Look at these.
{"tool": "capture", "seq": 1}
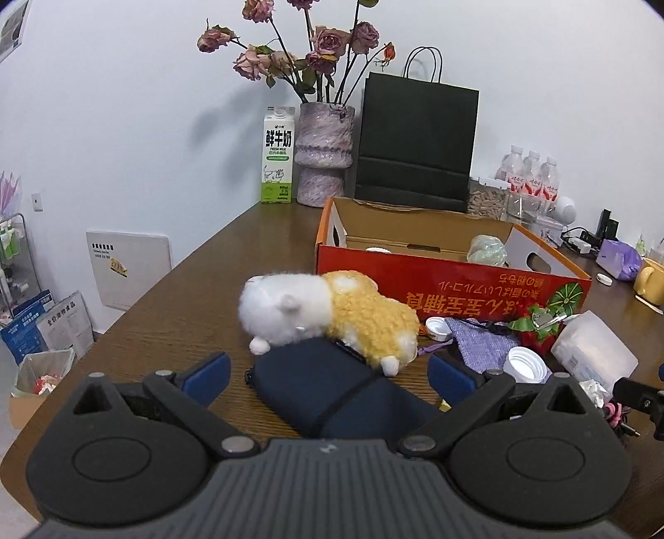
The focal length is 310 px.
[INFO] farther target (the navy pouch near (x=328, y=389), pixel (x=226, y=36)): pixel (x=226, y=36)
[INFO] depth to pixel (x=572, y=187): 68 cm
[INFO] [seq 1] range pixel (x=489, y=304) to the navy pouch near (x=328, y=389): 20 cm
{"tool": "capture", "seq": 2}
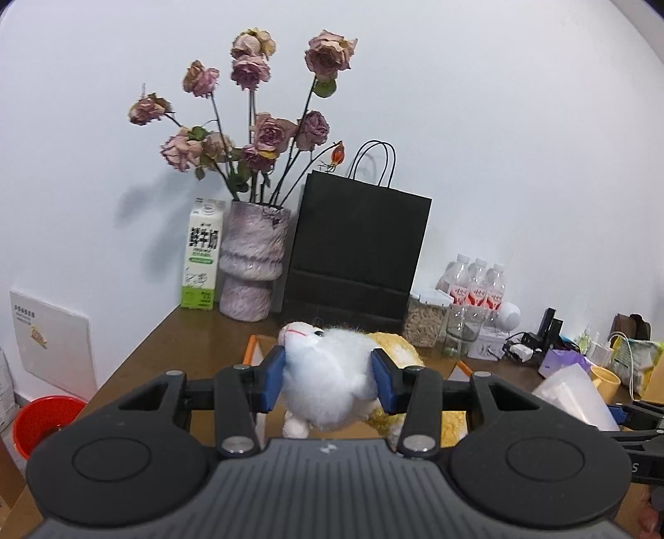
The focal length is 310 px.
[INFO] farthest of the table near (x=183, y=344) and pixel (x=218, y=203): pixel (x=218, y=203)
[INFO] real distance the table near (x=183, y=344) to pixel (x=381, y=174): 55 cm
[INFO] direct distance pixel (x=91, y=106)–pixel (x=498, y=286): 123 cm
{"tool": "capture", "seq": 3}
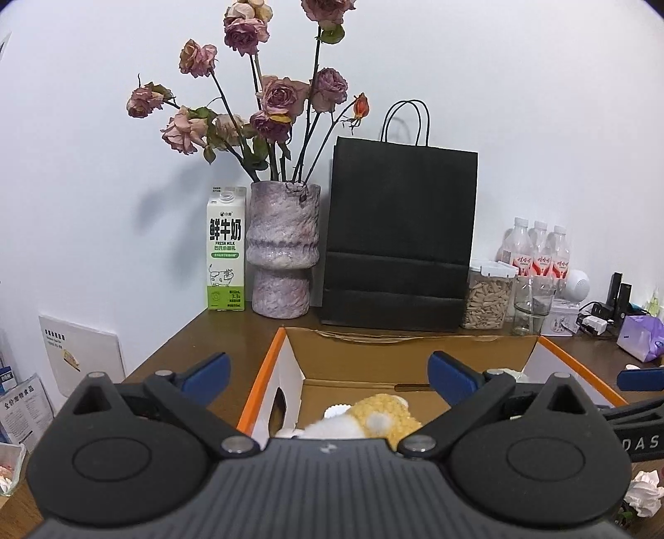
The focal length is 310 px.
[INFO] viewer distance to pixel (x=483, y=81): 53 cm
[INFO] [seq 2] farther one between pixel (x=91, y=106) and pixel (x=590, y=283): pixel (x=590, y=283)
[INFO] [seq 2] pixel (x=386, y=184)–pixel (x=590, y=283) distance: 84 cm
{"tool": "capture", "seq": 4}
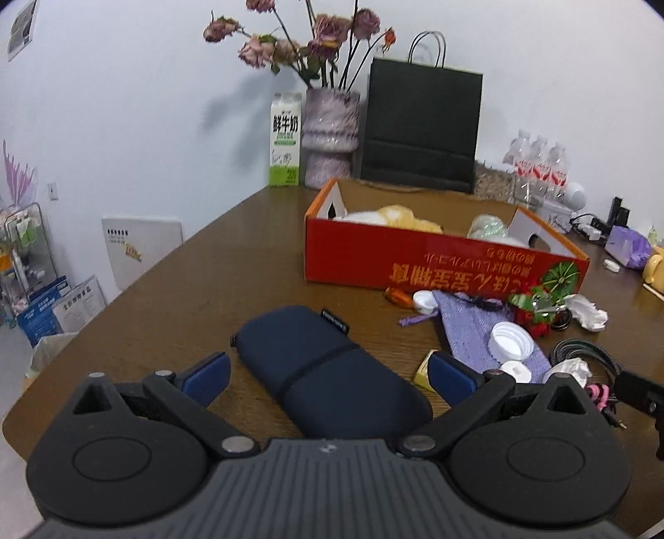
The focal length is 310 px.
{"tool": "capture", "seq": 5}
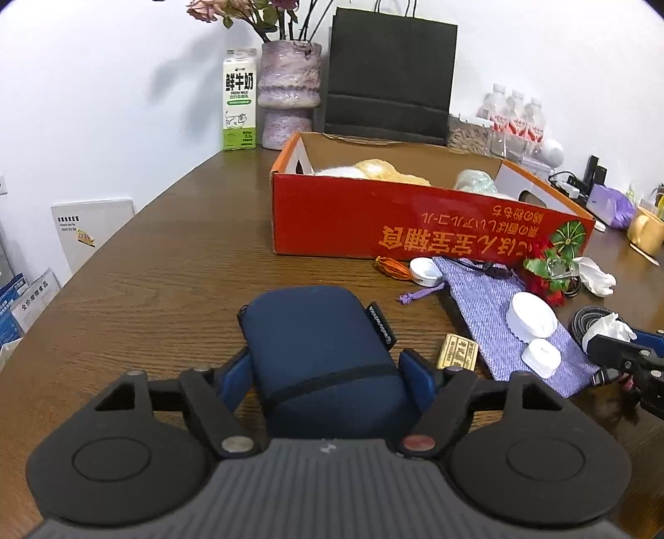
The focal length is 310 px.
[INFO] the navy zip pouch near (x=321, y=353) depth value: 13 cm
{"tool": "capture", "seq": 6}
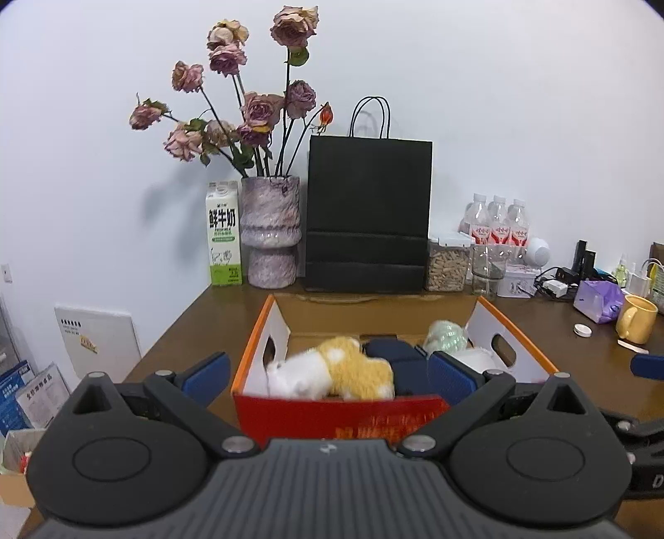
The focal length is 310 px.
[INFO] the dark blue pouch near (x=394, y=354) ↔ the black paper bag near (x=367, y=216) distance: 33 cm
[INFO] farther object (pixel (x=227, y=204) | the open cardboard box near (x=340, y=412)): pixel (x=227, y=204)
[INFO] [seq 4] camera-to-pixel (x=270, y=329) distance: 21 cm
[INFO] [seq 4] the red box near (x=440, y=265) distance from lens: 29 cm
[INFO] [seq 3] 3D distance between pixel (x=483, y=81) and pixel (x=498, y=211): 30 cm
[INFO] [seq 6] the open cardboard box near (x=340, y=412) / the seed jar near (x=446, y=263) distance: 49 cm
